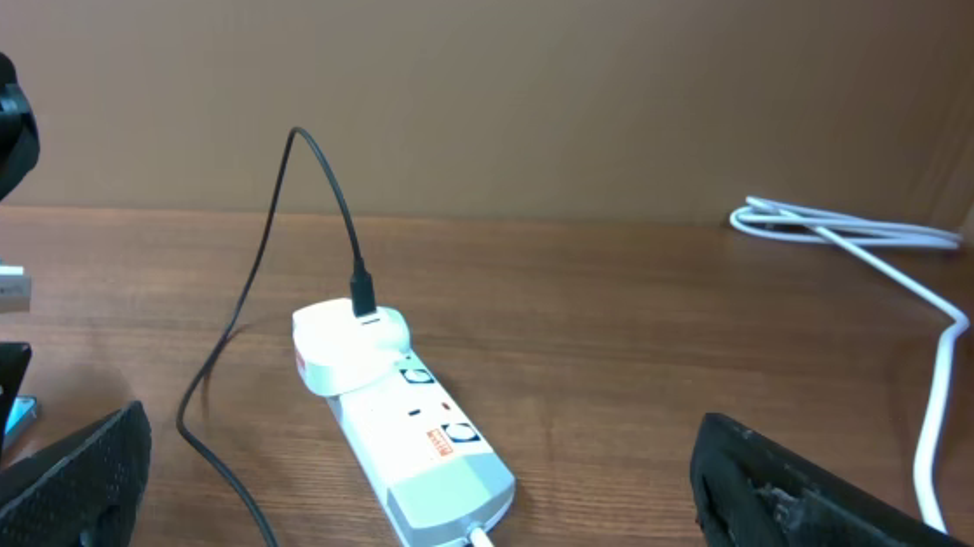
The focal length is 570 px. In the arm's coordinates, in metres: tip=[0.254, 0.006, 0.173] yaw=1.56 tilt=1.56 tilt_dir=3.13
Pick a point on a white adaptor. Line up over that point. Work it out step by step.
White adaptor: at (436, 471)
Spot straight below the gripper: below the picture
Offset right in the picture: about 0.009 m
Offset up in the picture: about 0.138 m
Picture right, in the arm's axes = (cos(yaw), sin(yaw)) = (cos(1.56), sin(1.56)) = (0.011, 1.000)
Picture up, in the arm's axes = (-sin(yaw), cos(yaw)) = (-1.000, 0.011)
Move = offset right * picture right + offset up * picture up = 0.009 * (0.011, 1.000) + 0.138 * (-1.000, 0.011) = (-0.138, 0.011) m
Target = tip + move = (0.254, 0.006) + (-0.138, 0.011) = (0.116, 0.017) m
Distance to move = sqrt((-0.138)^2 + 0.011^2) = 0.138 m
Lined up before the move (within 0.02 m)? 0.138 >= 0.02, so no
